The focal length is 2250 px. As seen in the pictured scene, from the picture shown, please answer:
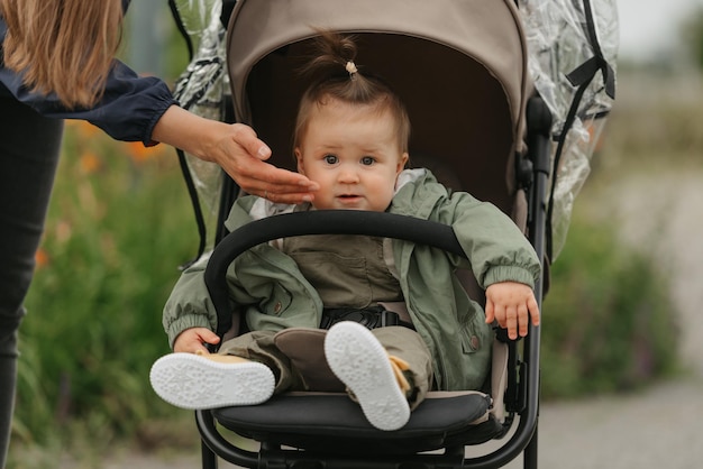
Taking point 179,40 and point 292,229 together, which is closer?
point 292,229

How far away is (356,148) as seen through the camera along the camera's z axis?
555cm

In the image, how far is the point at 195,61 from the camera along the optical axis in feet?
21.5

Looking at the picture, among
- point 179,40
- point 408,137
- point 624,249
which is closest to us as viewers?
point 408,137

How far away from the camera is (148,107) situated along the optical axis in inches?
207

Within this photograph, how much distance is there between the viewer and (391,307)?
5.50 meters

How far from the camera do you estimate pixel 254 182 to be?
5.25m

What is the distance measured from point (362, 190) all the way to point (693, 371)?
666 centimetres

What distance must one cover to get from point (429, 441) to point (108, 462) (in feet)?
12.9

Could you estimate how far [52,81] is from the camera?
5.12 metres

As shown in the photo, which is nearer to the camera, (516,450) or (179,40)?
(516,450)

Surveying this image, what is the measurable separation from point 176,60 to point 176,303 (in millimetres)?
9794

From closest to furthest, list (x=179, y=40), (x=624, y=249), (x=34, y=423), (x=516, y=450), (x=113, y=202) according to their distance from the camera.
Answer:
(x=516, y=450)
(x=34, y=423)
(x=113, y=202)
(x=624, y=249)
(x=179, y=40)

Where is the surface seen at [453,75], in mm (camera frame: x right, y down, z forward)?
(294, -460, 6504)

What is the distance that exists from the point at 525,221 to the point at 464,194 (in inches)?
16.5

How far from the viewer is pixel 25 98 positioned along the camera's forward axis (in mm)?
5285

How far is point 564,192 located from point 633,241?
5949mm

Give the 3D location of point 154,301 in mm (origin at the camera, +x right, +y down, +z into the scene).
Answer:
(-816, 277, 9305)

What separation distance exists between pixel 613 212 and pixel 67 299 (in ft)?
15.7

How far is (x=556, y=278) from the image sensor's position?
37.9 feet

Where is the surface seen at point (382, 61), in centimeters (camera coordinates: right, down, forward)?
(9, -51, 656)

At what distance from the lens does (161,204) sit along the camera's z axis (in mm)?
10117

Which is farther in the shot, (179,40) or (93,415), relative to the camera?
(179,40)
